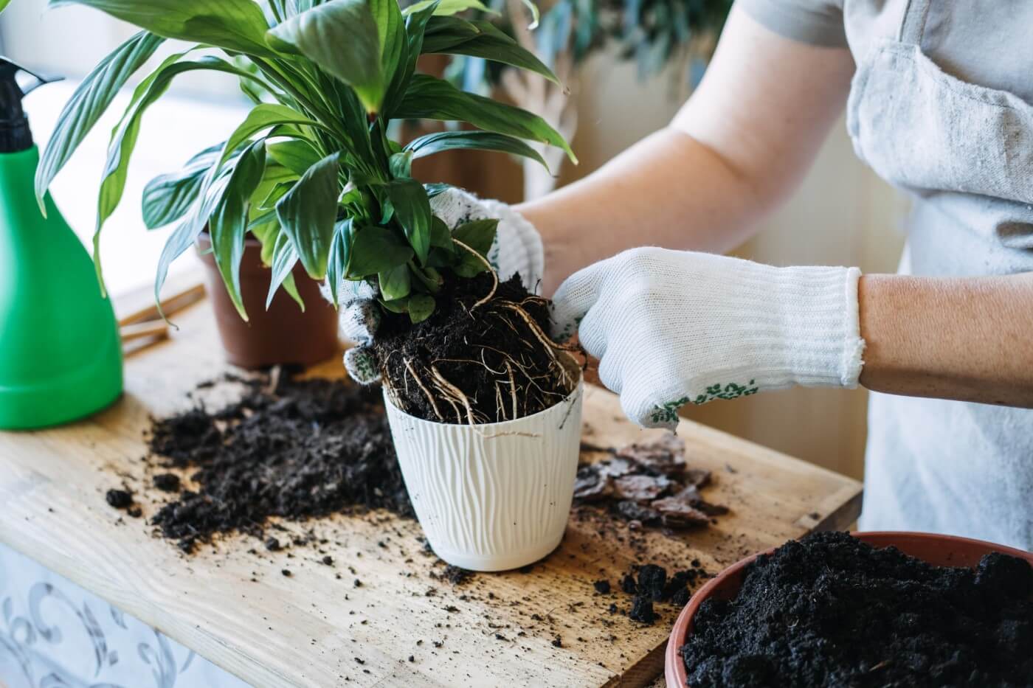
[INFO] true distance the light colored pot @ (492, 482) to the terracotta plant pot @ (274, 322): 351 mm
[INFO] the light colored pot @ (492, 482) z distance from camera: 851 mm
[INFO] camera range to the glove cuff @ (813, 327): 799 mm
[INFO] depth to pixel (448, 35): 821 mm
